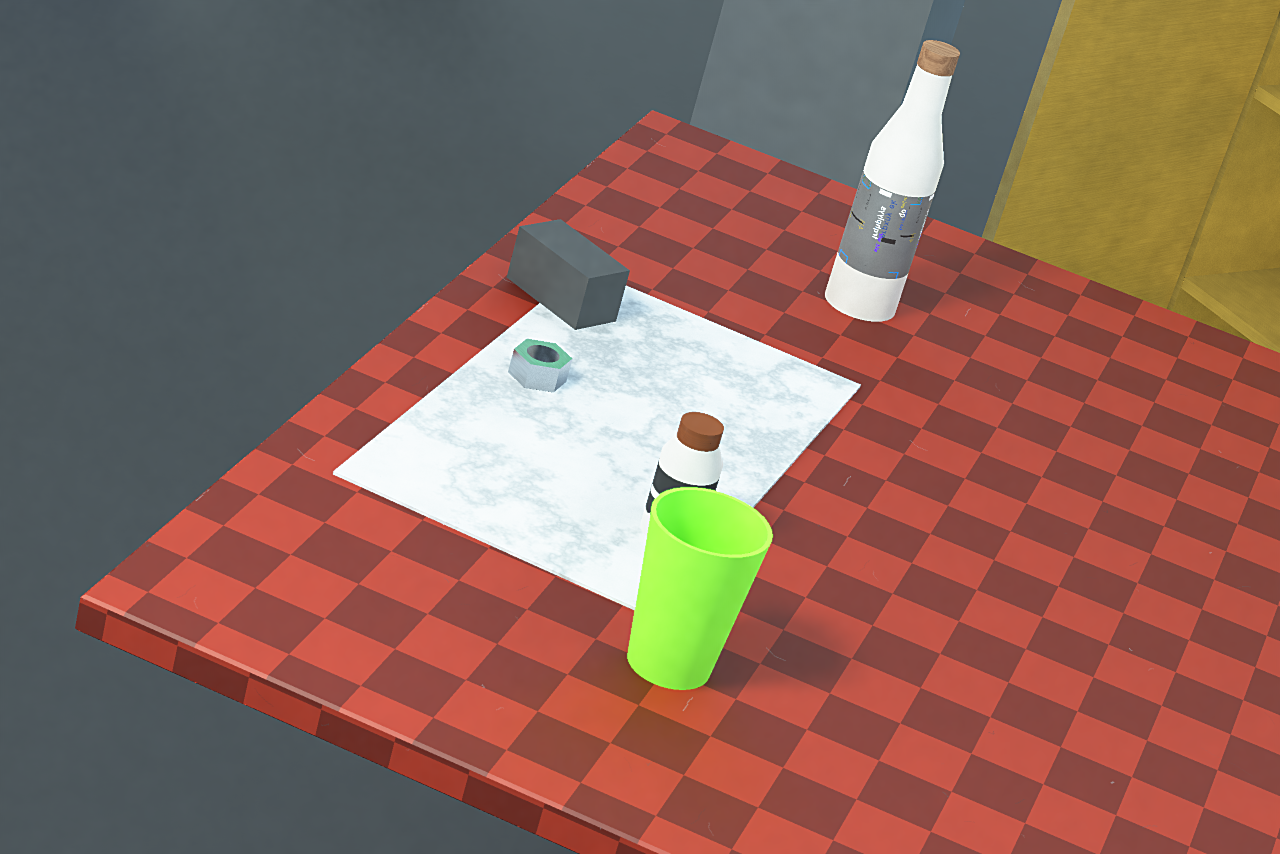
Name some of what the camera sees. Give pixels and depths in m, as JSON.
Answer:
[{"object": "block", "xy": [568, 274], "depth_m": 2.215}, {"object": "nut", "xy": [540, 365], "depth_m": 2.116}]

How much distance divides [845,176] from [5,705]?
4.814 ft

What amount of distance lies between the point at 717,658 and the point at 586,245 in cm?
50.0

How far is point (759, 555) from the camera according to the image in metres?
1.795

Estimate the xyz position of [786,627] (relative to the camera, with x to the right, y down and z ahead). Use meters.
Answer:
(0.098, 0.134, 1.936)

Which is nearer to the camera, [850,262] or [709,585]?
[709,585]

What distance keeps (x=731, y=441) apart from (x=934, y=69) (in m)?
0.362

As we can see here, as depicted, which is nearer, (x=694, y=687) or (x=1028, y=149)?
(x=694, y=687)

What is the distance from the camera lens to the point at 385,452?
1.998 metres

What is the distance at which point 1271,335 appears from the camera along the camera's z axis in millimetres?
2971

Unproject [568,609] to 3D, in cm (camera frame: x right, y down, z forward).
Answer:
(-4.6, 11.9, 189.0)

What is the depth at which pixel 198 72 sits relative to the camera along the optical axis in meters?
3.990

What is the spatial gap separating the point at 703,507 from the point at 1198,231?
4.332ft

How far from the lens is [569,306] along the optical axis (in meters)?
2.221

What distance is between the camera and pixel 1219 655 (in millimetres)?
2043

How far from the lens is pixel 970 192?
4290 mm

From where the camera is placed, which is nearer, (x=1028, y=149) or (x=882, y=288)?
(x=882, y=288)

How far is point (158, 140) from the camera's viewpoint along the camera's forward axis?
148.82 inches
